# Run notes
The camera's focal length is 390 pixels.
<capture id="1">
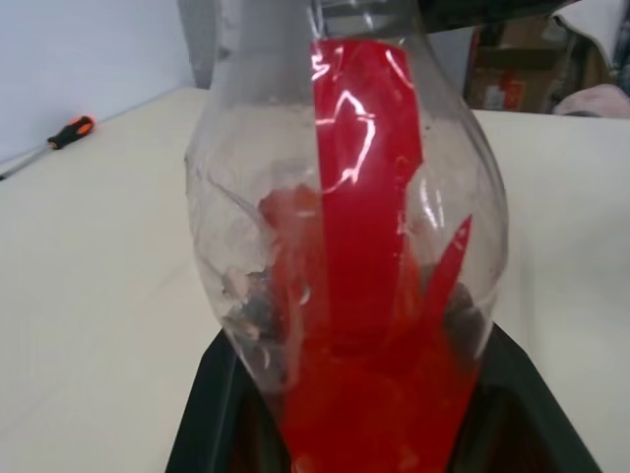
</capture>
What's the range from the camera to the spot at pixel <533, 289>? About 273 millimeters
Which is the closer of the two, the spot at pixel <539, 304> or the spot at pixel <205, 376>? The spot at pixel <205, 376>
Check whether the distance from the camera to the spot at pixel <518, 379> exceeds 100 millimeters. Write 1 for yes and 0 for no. 0
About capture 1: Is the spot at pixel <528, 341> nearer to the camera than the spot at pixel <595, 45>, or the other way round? The spot at pixel <528, 341>
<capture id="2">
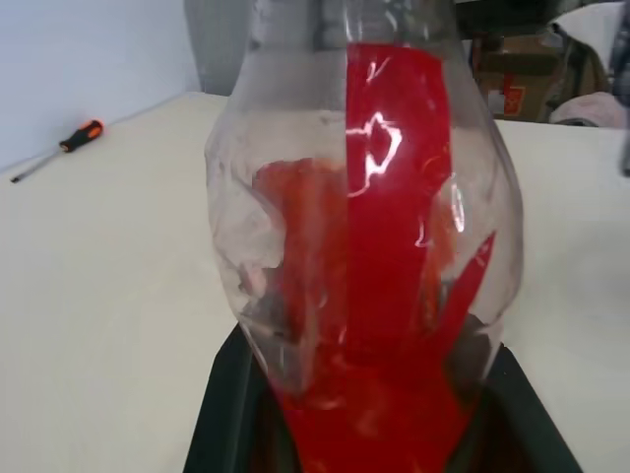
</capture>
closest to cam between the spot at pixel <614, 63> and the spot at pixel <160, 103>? The spot at pixel <160, 103>
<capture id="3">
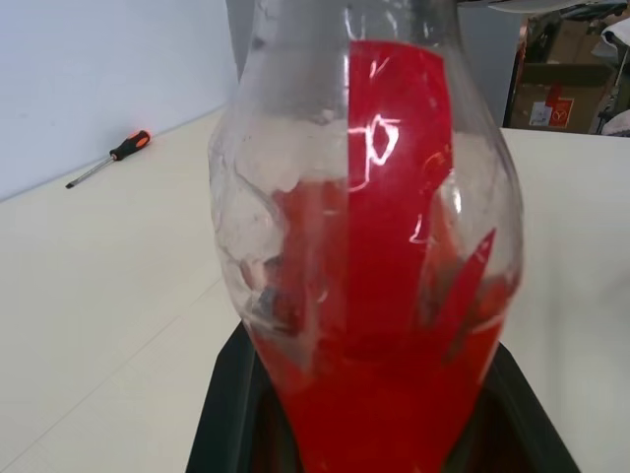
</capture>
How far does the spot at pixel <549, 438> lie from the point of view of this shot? About 60 millimeters
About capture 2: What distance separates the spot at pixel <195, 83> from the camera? About 900 millimeters
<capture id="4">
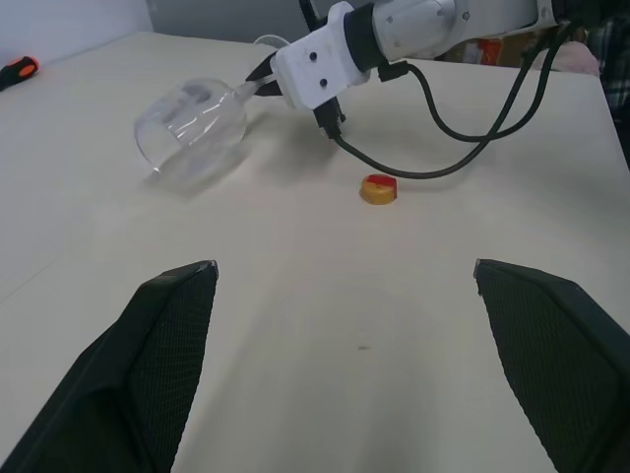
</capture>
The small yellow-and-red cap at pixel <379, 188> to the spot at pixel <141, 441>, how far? About 274 millimeters
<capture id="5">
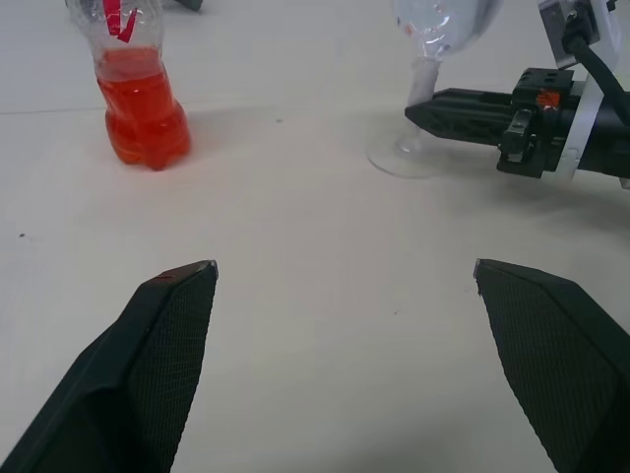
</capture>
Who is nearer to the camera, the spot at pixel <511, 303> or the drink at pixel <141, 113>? The spot at pixel <511, 303>
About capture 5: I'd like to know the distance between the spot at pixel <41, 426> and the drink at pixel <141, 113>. About 246 millimeters
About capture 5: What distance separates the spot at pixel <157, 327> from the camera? About 66 millimeters
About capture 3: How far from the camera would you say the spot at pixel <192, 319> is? About 307 millimeters
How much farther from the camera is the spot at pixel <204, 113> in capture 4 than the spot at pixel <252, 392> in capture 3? 275 millimeters
